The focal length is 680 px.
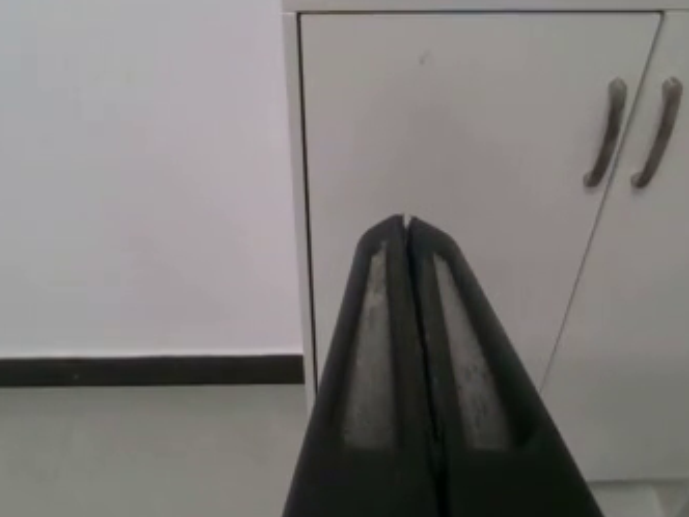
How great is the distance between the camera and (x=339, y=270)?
648 millimetres

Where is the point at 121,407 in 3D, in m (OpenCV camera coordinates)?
(-0.403, 0.270, 1.224)

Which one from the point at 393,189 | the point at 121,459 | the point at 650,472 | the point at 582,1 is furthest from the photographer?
the point at 121,459

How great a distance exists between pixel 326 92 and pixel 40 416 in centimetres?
95.6

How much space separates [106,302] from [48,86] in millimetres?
392

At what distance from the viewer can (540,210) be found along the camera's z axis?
627 millimetres

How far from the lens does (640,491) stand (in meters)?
1.104

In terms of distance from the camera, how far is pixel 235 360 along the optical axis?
1215 mm

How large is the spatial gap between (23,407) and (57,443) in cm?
10.5

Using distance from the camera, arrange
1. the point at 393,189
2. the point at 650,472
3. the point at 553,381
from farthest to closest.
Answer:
the point at 650,472
the point at 553,381
the point at 393,189

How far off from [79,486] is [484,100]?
0.949 metres

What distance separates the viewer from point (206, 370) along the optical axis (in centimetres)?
123.3

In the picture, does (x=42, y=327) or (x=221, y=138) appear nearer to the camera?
(x=221, y=138)

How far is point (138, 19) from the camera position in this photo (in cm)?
80.5

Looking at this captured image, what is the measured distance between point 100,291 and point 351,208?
0.650 meters

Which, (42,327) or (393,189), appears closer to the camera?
(393,189)

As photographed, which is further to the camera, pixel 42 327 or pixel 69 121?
pixel 42 327

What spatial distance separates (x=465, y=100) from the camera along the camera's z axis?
0.542 m

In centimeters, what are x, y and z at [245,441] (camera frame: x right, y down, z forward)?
(-17.3, 32.0, 118.4)

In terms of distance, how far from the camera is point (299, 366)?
1.235 meters

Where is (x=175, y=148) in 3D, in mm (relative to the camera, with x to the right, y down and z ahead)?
(-229, -148, 923)

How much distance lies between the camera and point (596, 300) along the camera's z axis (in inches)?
28.15

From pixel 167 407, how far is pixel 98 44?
26.08 inches
